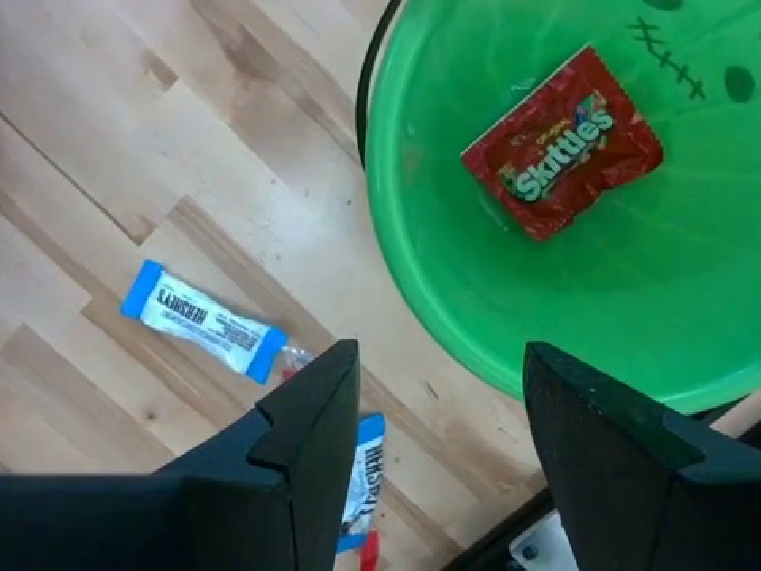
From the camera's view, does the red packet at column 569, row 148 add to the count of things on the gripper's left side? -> No
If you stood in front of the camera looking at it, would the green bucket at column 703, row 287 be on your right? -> No
